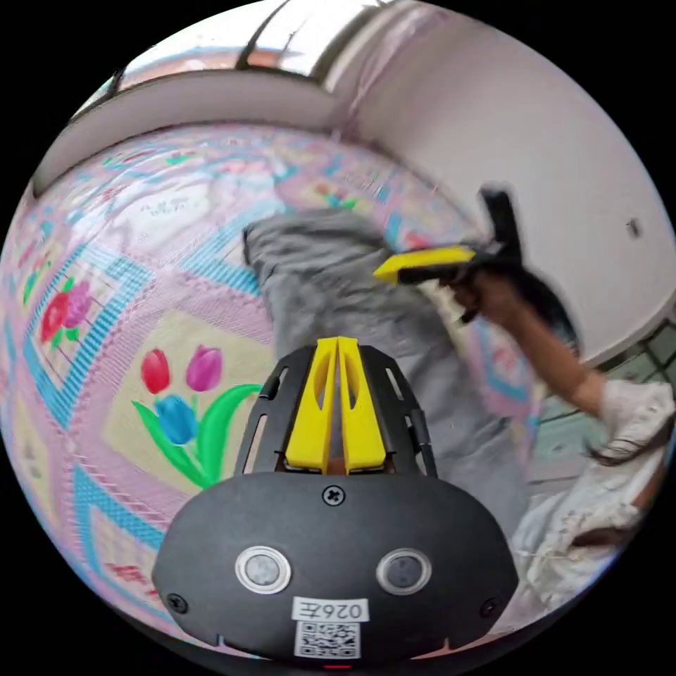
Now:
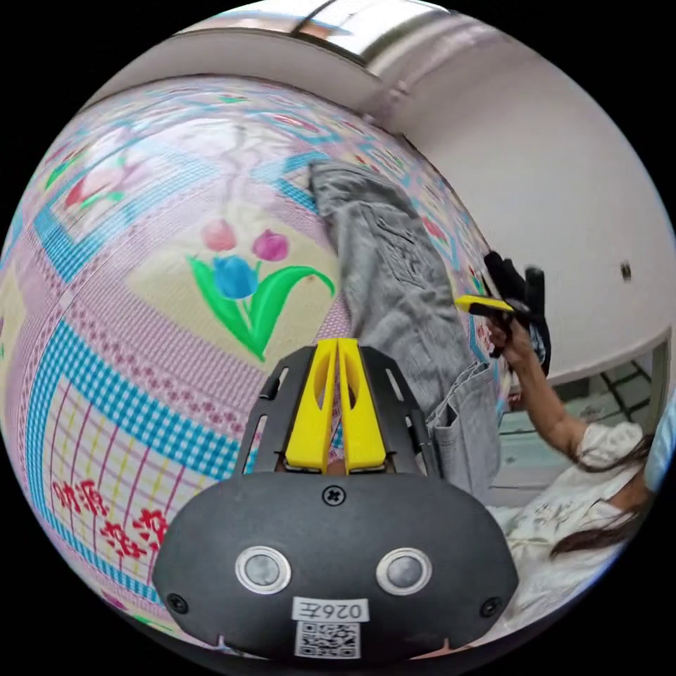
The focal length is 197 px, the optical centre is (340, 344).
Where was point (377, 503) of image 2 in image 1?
on the gripper
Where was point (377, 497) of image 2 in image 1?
on the gripper
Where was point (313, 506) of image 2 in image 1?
on the gripper
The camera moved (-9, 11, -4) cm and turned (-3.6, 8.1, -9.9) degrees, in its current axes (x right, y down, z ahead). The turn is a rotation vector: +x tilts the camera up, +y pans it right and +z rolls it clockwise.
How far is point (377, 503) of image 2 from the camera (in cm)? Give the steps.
Match in image 1: it moves with the camera, so can't triangulate
Depth ≈ 4.5 cm
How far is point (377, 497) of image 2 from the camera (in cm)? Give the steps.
Match in image 1: it moves with the camera, so can't triangulate
Depth ≈ 4.6 cm
